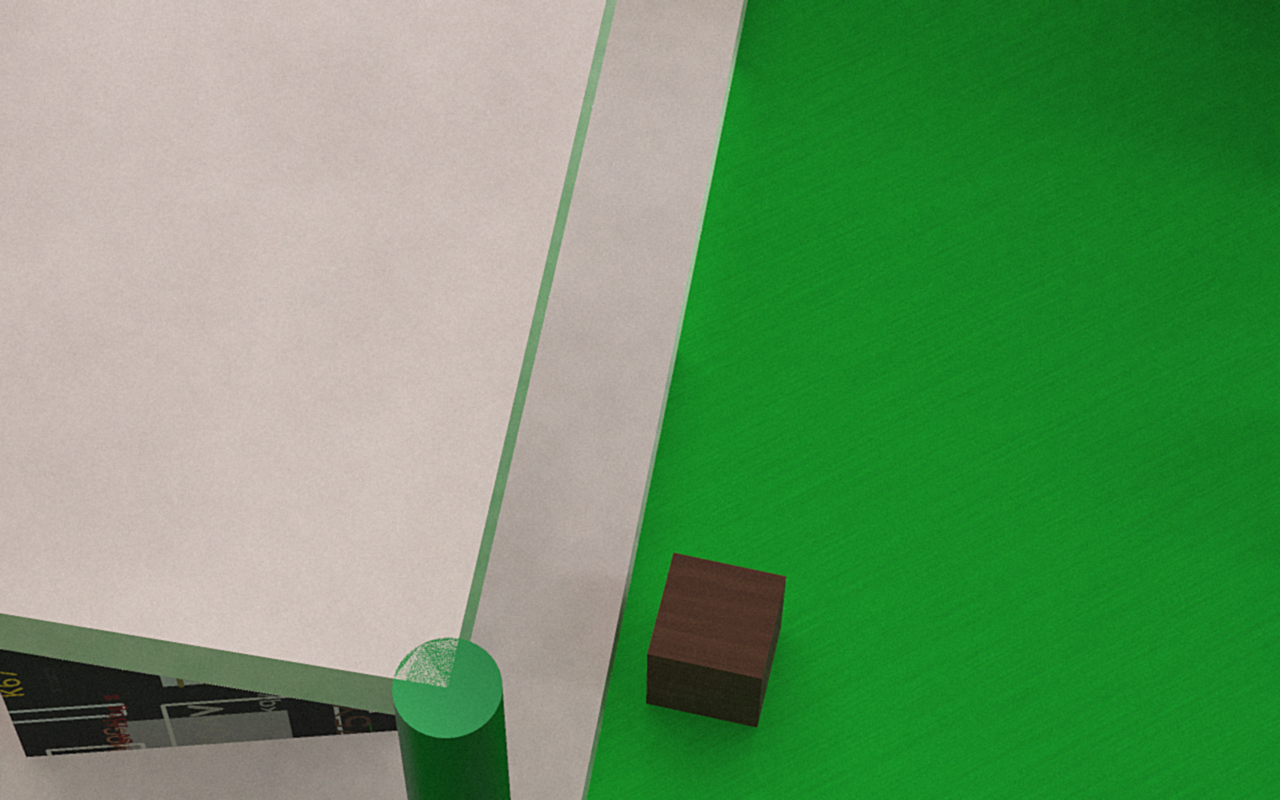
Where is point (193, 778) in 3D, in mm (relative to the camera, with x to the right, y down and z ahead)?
(-106, 89, 733)

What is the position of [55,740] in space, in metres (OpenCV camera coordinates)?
(-0.137, 0.080, 0.728)

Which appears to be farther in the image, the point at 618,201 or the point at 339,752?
the point at 618,201

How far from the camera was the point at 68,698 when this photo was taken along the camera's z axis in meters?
0.709

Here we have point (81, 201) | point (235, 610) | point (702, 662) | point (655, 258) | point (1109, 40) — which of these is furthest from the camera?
point (1109, 40)

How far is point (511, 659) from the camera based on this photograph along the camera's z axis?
750mm

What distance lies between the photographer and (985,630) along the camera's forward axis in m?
0.769

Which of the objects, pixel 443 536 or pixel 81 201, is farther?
pixel 81 201

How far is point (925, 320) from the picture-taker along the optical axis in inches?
32.08

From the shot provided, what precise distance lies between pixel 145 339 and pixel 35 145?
43 mm

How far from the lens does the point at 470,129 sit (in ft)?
1.675

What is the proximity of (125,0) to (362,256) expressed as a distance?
67 millimetres

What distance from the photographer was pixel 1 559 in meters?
0.470

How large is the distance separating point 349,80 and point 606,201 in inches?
11.98

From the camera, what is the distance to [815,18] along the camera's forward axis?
86.5 centimetres

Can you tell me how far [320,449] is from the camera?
48.0 cm

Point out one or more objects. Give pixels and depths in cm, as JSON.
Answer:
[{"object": "block", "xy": [715, 639], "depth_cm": 73.6}]

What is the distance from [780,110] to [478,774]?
40.8cm
